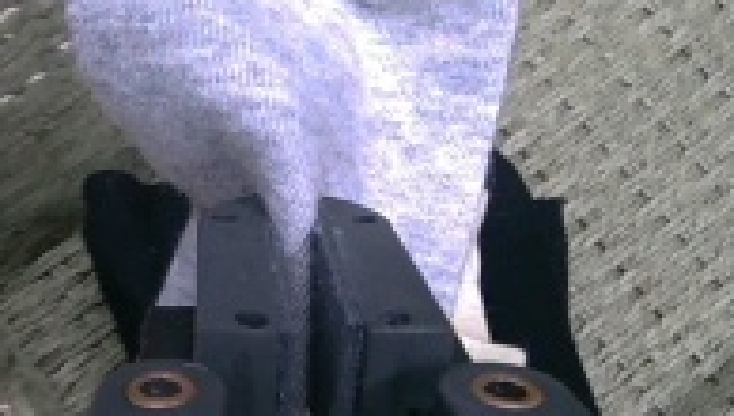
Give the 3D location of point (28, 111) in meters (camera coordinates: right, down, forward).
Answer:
(-0.117, -0.034, 0.273)

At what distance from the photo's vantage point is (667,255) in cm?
30.7

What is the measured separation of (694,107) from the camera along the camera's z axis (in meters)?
0.326

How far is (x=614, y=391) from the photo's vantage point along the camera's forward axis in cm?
28.9

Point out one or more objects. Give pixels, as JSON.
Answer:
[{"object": "grey sock", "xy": [300, 1]}]

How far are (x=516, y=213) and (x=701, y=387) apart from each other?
87mm

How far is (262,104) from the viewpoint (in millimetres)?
115

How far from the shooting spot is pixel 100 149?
0.282 meters

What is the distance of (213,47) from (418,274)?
0.043 metres

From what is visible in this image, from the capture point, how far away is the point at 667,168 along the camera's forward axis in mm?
317

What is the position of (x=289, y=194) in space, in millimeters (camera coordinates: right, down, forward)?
(-11, -2, 118)

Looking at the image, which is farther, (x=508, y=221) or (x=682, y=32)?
(x=682, y=32)

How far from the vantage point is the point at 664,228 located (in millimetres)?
310

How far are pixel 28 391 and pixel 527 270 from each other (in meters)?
0.161

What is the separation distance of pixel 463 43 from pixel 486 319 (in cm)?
12.2

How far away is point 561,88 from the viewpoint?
319 millimetres

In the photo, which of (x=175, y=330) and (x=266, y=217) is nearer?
(x=175, y=330)

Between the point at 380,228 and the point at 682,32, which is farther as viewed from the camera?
the point at 682,32
